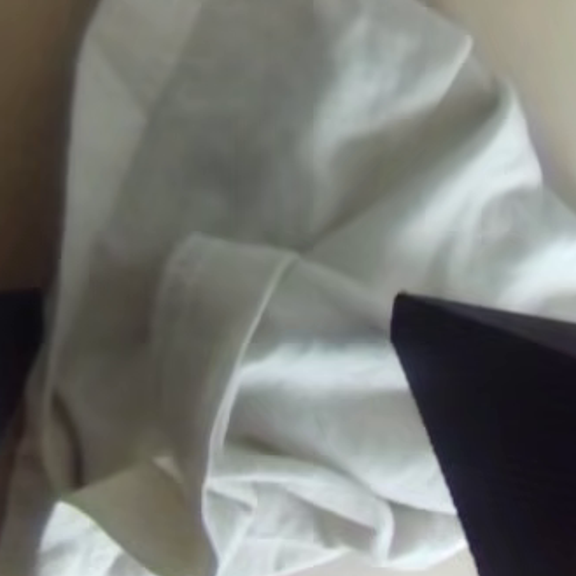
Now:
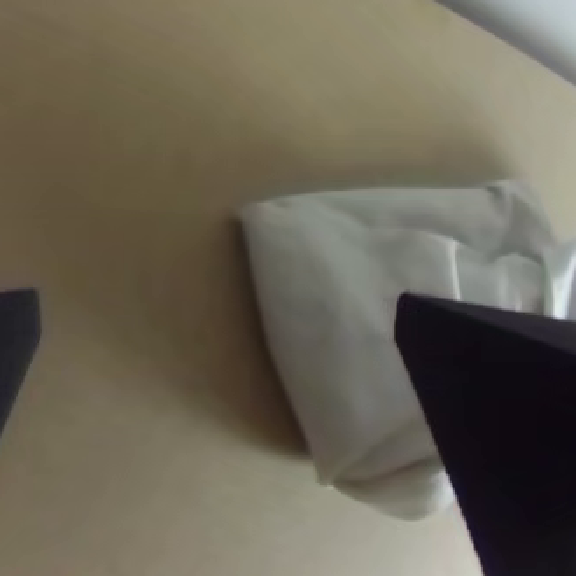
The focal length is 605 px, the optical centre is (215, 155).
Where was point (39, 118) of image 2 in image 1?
hidden
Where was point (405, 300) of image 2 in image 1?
on the gripper
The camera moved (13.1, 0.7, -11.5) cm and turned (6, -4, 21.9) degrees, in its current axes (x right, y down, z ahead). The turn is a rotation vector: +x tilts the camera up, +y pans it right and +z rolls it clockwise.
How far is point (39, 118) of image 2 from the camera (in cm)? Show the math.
Same point in image 1: hidden, so can't triangulate
Estimated depth ≈ 29.2 cm
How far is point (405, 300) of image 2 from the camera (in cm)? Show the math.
Same point in image 1: it moves with the camera, so can't triangulate
Estimated depth ≈ 10.1 cm
